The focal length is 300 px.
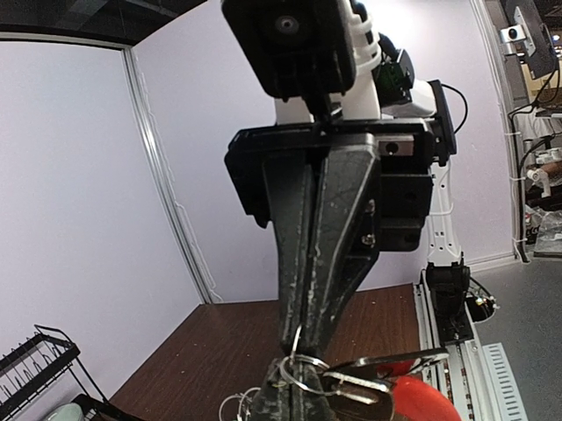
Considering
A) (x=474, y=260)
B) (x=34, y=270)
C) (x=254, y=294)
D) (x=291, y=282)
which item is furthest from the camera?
(x=254, y=294)

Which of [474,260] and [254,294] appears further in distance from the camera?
[254,294]

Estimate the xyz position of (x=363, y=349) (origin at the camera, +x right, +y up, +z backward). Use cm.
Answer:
(15.1, -26.8, -55.7)

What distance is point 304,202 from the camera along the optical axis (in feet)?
0.359

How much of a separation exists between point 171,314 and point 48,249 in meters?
0.439

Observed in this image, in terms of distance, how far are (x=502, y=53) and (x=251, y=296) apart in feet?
3.384

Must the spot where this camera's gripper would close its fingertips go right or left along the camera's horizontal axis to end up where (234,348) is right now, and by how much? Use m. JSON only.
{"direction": "left", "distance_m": 0.140}

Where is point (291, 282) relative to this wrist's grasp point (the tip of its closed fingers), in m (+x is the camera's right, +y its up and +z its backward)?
(-0.001, 0.031, -0.003)

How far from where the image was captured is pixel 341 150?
0.374 ft

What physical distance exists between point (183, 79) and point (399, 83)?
0.777m

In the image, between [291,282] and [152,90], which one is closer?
[291,282]

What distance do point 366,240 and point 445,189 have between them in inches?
15.42

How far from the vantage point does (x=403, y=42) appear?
1.936ft

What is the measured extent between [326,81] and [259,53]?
0.025m

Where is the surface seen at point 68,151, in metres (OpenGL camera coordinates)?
(-0.574, 0.177, -0.604)

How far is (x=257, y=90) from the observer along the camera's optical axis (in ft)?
2.436

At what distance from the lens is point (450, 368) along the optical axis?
42.3 centimetres

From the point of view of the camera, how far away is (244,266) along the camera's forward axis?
0.943 m

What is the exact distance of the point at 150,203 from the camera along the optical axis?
87.2cm

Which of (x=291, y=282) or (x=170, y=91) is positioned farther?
(x=170, y=91)

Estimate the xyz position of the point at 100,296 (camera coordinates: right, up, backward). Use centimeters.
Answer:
(-48.3, -19.8, -63.1)

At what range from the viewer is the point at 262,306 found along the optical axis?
0.853 m

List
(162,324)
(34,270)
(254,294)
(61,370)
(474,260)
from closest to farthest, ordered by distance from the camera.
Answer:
(61,370) < (34,270) < (474,260) < (162,324) < (254,294)

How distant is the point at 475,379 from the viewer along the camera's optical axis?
37.5 cm

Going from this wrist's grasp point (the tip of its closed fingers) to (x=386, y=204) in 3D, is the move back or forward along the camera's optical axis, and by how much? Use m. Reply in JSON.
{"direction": "forward", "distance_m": 0.048}

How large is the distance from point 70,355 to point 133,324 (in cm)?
38.4

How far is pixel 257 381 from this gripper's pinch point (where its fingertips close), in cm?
53.9
